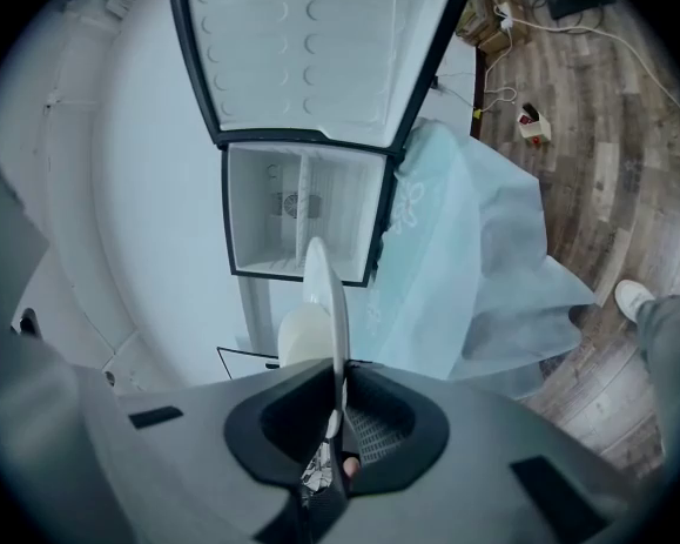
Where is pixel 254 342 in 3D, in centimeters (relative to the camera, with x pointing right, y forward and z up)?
(-70.9, 133.1, -58.4)

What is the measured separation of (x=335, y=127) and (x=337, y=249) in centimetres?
46.7

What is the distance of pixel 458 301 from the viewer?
196 mm

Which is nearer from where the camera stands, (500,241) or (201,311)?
(500,241)

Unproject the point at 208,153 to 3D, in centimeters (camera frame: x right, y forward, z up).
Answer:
(-70.7, 71.7, 63.7)

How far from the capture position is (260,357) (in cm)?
118.7

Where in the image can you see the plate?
(324, 299)

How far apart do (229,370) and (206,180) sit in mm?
1447

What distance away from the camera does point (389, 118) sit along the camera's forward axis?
27.4cm

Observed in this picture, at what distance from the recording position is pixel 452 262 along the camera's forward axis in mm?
215

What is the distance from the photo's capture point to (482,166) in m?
0.182

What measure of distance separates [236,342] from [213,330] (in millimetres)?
221

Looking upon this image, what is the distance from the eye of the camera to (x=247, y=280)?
115.0cm

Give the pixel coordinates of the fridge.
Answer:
(303, 215)

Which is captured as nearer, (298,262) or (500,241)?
(500,241)

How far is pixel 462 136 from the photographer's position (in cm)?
20.8

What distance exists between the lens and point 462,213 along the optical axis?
0.652 ft

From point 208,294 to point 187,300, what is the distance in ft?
0.826

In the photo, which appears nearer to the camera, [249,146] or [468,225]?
[468,225]
